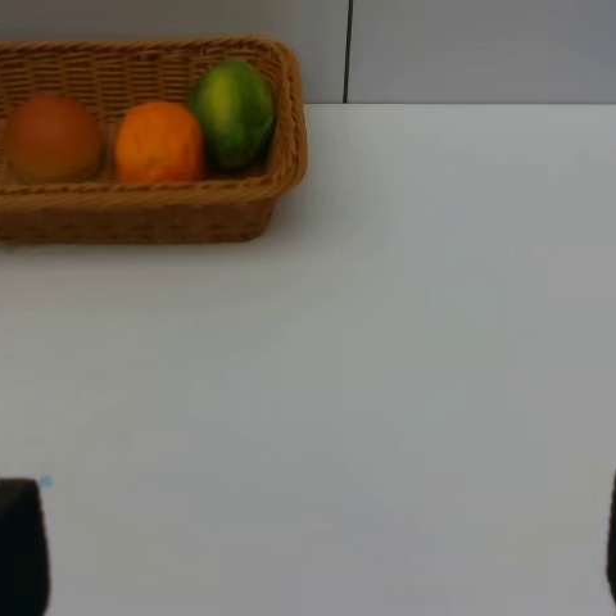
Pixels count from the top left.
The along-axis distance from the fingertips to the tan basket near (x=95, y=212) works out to thirty-eight centimetres.
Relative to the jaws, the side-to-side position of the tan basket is thirteen centimetres to the left.
